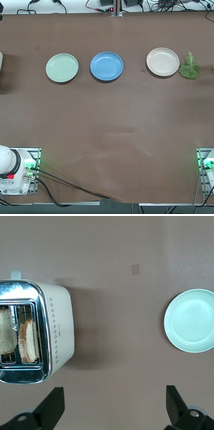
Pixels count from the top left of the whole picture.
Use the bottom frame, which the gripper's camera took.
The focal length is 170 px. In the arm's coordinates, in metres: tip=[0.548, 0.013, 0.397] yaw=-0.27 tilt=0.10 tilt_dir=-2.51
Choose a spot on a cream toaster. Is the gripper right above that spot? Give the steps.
Cream toaster: pixel (60, 328)
Spot straight below the gripper: (131, 323)
Error right in the image ≈ -0.183 m
Error up in the image ≈ 0.010 m (measured in the arm's xy plane; from this camera angle, the point appears below the landing spot)
Image right, in the arm's axes = (cos(yaw), sin(yaw)) = (cos(-0.27), sin(-0.27)) = (0.964, -0.267)
Image up, in the arm's axes = (-sin(yaw), cos(yaw)) = (0.267, 0.964)
Move = error right * image right + error up * image up = -0.183 * (0.964, -0.267) + 0.010 * (0.267, 0.964) = (-0.174, 0.059) m
Target = tip + move = (0.548, 0.013) + (-0.174, 0.059) = (0.374, 0.072) m
Distance to move = sqrt((-0.174)^2 + 0.059^2) = 0.184 m
Lined up (within 0.02 m)? 0.184 >= 0.02, so no
